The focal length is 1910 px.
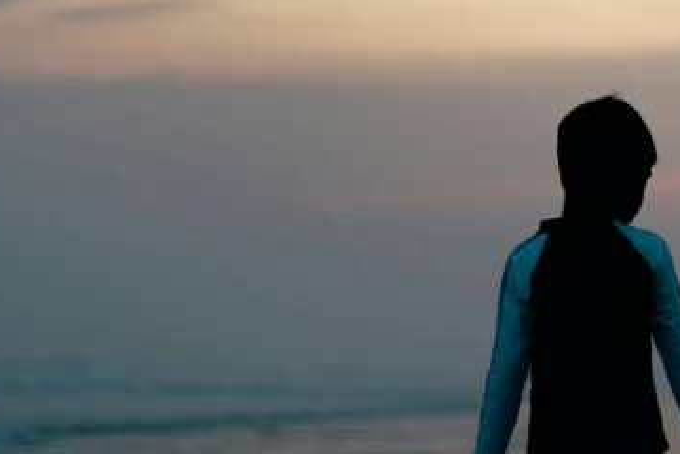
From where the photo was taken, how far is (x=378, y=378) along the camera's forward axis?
54.4 meters

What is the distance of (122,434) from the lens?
24274mm

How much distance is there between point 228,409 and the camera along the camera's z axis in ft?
107

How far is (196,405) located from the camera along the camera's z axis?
3482cm

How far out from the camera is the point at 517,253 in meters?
5.52

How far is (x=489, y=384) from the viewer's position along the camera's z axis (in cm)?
561

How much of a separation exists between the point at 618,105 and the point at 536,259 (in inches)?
19.7

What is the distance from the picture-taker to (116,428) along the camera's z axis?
84.6 feet

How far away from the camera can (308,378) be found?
174ft

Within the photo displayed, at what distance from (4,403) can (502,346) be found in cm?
3027

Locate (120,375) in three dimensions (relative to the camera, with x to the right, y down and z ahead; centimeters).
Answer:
(-622, 421, 5410)

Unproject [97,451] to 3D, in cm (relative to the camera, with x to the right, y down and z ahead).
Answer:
(-259, 240, 2035)

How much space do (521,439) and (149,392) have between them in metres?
23.6

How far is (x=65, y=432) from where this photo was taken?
2474 cm

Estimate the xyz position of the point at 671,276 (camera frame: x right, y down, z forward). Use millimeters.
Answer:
(952, 141, 5457)
